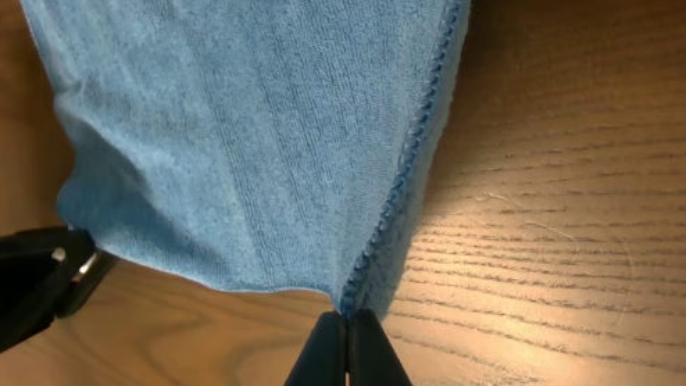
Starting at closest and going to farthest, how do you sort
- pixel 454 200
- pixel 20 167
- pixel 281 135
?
1. pixel 454 200
2. pixel 281 135
3. pixel 20 167

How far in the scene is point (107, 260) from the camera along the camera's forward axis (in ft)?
0.991

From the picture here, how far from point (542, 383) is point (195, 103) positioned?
20.1 cm

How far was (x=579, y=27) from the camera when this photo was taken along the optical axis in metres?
0.135

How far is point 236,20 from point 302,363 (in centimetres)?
16.7

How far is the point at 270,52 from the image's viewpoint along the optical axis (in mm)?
192

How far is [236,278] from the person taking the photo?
25.1 cm

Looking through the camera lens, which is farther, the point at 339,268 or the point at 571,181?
the point at 339,268

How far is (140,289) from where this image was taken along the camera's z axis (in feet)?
1.045

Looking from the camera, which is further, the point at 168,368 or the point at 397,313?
the point at 168,368

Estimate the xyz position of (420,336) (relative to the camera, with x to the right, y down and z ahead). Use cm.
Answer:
(3.5, 6.4, 20.3)

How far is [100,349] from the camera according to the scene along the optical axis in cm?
38.2

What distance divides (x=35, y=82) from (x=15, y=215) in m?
0.146

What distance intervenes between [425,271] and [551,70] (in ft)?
0.304

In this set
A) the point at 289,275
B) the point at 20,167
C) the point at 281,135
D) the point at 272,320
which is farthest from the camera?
the point at 20,167

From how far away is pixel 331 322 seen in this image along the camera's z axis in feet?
0.280

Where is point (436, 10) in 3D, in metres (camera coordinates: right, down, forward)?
(0.032, -0.062, 0.152)

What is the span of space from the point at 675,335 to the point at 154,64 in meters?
0.252

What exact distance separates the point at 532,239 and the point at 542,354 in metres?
0.048

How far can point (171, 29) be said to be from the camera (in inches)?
8.60

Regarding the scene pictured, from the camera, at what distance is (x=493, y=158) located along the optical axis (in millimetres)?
162

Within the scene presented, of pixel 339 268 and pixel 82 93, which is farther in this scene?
pixel 82 93

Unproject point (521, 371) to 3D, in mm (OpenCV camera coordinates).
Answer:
(72, 71, 182)
